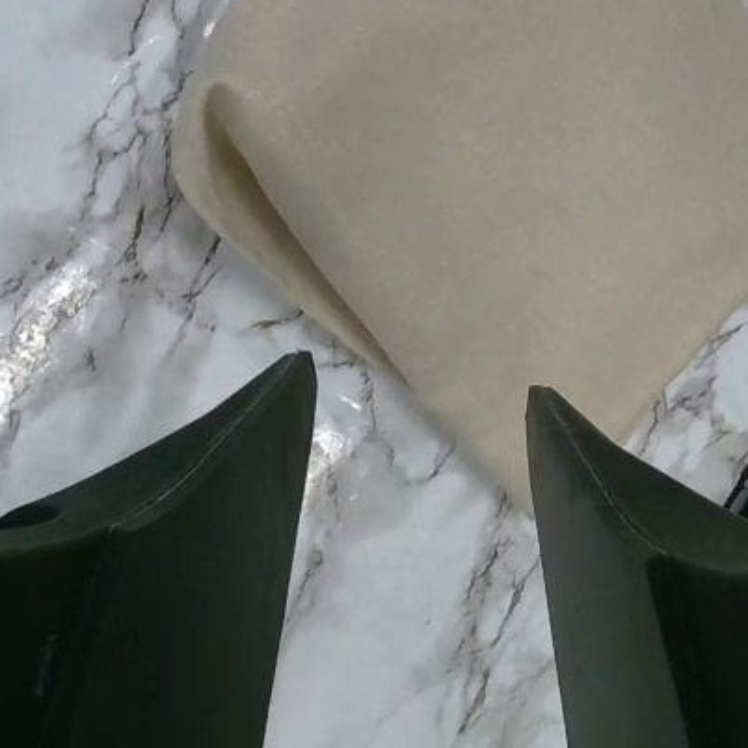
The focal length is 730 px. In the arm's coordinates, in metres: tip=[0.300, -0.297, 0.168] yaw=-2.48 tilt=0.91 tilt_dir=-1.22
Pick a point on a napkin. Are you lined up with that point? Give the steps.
Napkin: pixel (514, 134)
Spot straight below the gripper: (295, 349)
Offset right in the picture: about 0.094 m
Offset up in the picture: about 0.090 m
Picture right, in the arm's axes = (cos(yaw), sin(yaw)) = (cos(-2.48), sin(-2.48)) = (-0.789, -0.614)
Picture up, in the arm's axes = (-sin(yaw), cos(yaw)) = (0.614, -0.789)
Move = offset right * picture right + offset up * picture up = 0.094 * (-0.789, -0.614) + 0.090 * (0.614, -0.789) = (-0.019, -0.129) m
Goal = tip + move = (0.300, -0.297) + (-0.019, -0.129) = (0.281, -0.426) m
Distance to move = sqrt((-0.019)^2 + (-0.129)^2) = 0.130 m
Lined up (within 0.02 m)? 0.130 >= 0.02, so no
